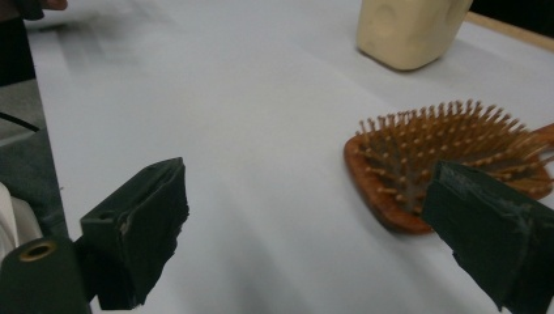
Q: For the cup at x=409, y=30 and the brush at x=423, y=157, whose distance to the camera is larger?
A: the cup
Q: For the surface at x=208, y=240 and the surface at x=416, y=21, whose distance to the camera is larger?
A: the surface at x=416, y=21
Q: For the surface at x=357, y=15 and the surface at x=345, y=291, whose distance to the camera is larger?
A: the surface at x=357, y=15
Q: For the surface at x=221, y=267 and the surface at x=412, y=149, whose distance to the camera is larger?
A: the surface at x=412, y=149
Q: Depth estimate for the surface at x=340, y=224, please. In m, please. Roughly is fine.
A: approx. 0.18 meters
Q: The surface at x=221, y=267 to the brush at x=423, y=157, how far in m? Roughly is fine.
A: approx. 0.15 meters
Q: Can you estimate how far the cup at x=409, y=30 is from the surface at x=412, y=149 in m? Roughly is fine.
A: approx. 0.14 meters
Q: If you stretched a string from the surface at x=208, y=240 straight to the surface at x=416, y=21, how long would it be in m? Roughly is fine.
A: approx. 0.25 meters
